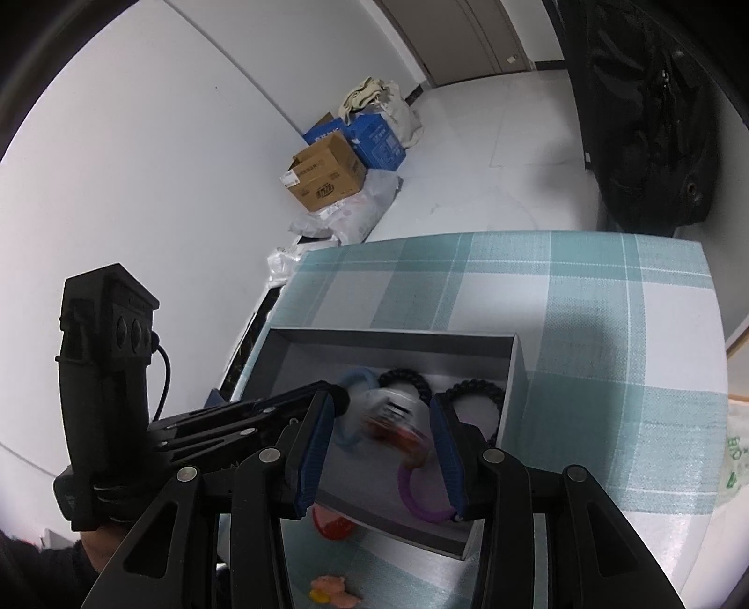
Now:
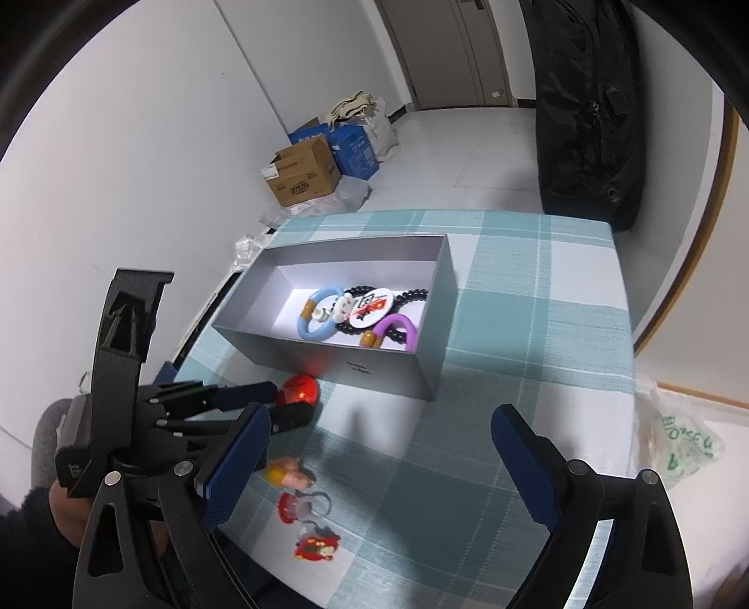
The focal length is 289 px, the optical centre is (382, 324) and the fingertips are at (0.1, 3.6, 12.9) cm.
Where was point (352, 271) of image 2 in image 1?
[388, 353]
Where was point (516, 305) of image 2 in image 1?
[602, 398]
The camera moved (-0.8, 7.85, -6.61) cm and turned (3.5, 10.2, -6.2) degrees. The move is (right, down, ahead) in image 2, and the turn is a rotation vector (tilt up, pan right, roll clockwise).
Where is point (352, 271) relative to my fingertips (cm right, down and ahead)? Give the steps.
In image 1: (388, 353)
Lens distortion: small
Corrected for the turn = (388, 353) rotated by (-3.5, -10.2, 6.2) degrees = (332, 369)
Shift in y = 369 - 271 = 98 px
Pixels from centre = 369 - 324 = 45 px
Depth = (focal length * move down - pixels from centre * move ahead) / shift = (289 * 7.85 - 45 * (-6.61)) / 98 = (2268.65 - (-297.45)) / 98 = 2566.1 / 98 = 26.2 cm
Right of the camera = (x - centre x) * depth / focal length = (352 - 382) * 26.2 / 289 = -2.7 cm
Down from the camera = (y - centre y) * depth / focal length = (271 - 324) * 26.2 / 289 = -4.8 cm
Offset = (right, down, depth) - fingertips = (-2.7, -4.8, 26.2) - (0.1, 3.6, 12.9) = (-2.8, -8.4, 13.3) cm
Would the fingertips close on that exact spot? no
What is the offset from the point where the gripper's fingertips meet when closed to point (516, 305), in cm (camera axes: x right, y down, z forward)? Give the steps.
In image 1: (602, 398)
Lens distortion: too large to triangulate
Depth: about 21.0 cm
Right of the camera: about 10.5 cm
Down from the camera: about -1.5 cm
Offset = (right, down, depth) - fingertips = (10.5, -1.5, 21.0) - (0.1, 3.6, 12.9) = (10.4, -5.1, 8.1) cm
Would the fingertips close on that exact spot? no
